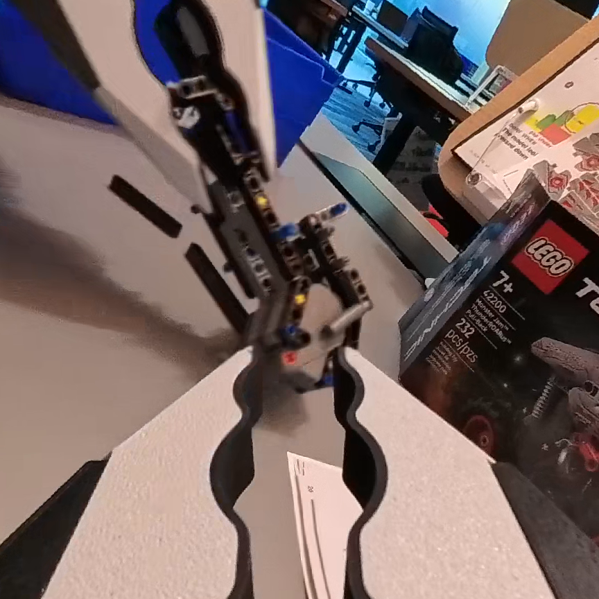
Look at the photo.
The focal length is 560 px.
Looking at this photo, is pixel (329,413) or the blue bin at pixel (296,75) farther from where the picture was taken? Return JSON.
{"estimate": "blue bin at pixel (296,75)"}
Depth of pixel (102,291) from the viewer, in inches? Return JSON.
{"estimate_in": 11.1}
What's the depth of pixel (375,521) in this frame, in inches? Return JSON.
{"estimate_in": 3.0}
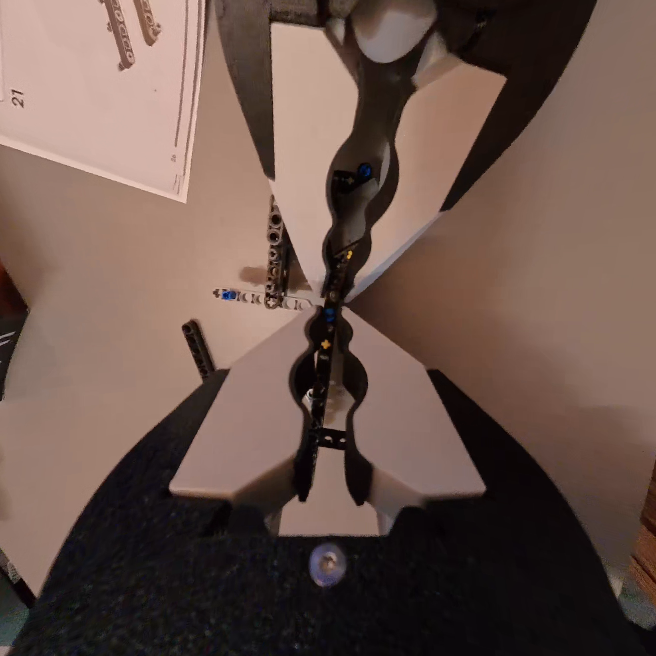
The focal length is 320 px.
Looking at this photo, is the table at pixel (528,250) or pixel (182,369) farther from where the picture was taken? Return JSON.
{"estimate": "pixel (182,369)"}
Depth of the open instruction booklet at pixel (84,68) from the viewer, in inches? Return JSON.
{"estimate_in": 7.0}
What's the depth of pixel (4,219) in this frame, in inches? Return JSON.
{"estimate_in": 8.1}
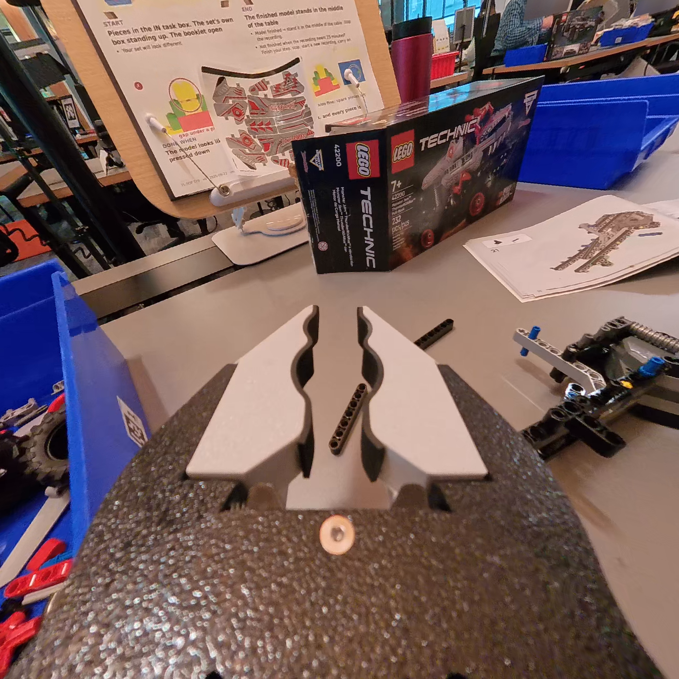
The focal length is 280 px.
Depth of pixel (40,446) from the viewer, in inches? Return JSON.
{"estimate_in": 7.0}
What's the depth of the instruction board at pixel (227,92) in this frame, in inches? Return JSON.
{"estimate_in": 11.8}
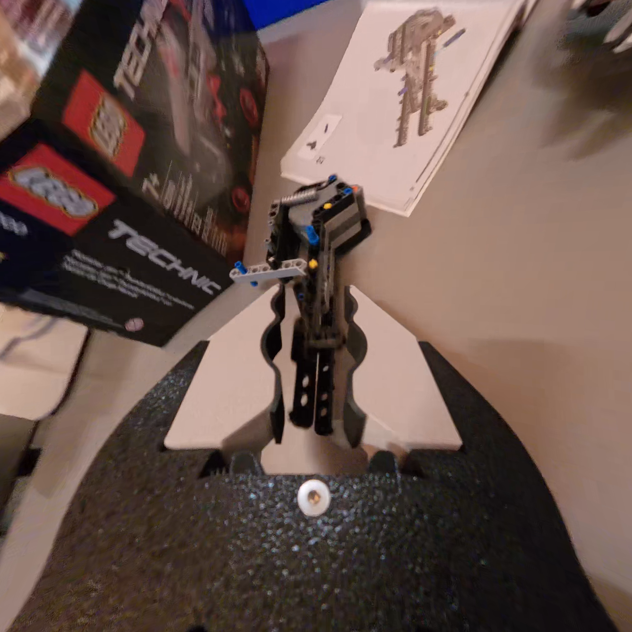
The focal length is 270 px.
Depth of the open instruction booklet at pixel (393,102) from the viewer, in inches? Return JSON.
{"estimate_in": 8.8}
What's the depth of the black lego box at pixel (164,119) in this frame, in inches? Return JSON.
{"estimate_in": 5.9}
